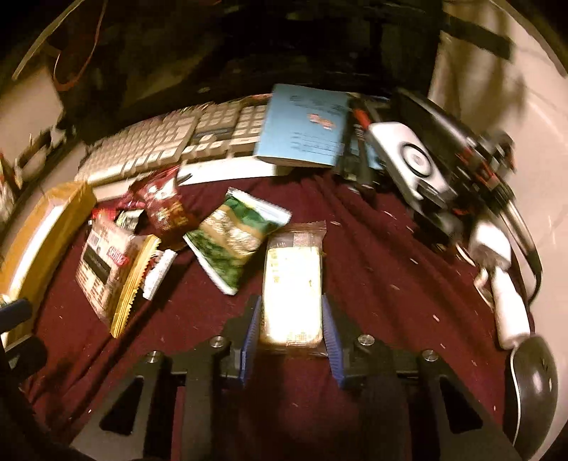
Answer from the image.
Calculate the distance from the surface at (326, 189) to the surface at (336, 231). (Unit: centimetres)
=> Just about 4.5 cm.
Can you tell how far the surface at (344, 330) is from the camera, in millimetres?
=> Its depth is about 86 mm.
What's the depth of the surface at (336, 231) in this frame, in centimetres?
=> Looks like 16.4 cm.
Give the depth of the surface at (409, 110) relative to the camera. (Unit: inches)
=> Looks like 6.9 in.
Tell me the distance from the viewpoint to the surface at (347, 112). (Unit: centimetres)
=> Looks like 24.3 cm.
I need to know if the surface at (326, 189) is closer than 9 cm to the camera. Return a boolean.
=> false
